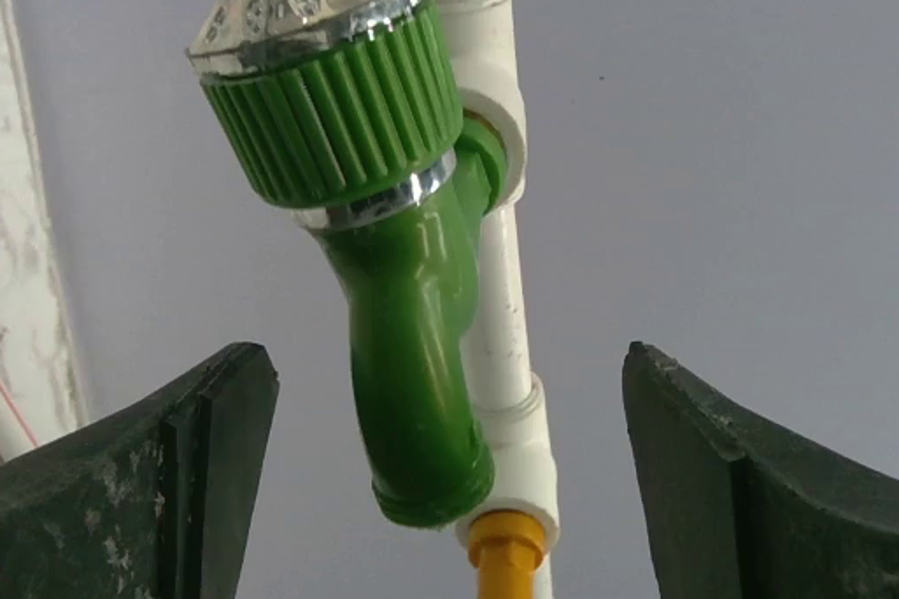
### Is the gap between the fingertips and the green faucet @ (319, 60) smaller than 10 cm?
Yes.

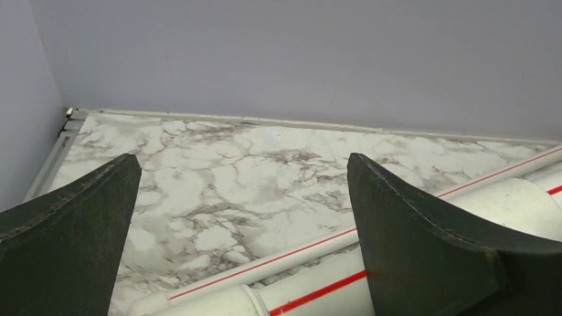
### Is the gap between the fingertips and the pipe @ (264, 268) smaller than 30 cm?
No.

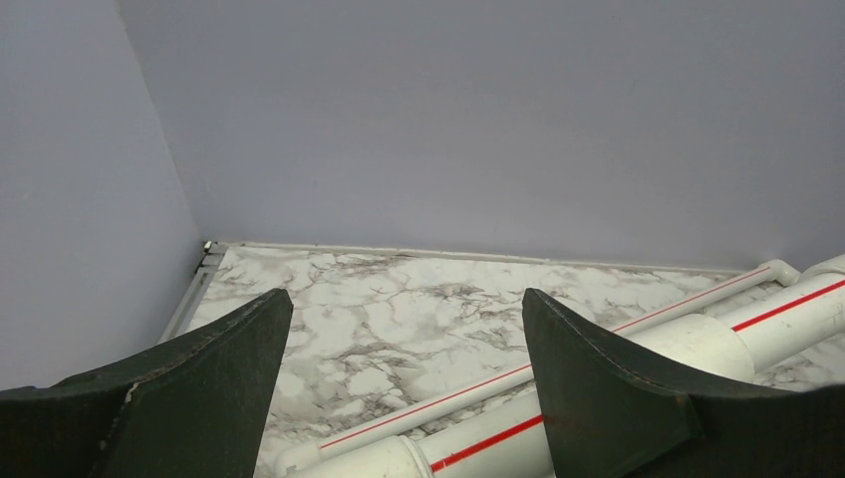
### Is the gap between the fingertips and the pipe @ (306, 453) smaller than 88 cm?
Yes.

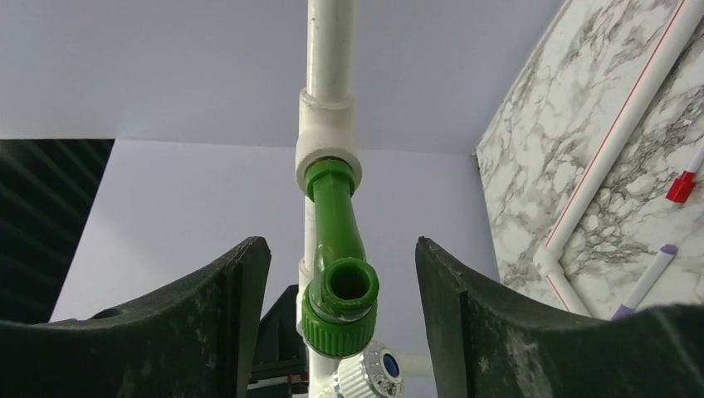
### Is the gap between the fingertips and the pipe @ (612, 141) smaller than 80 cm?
Yes.

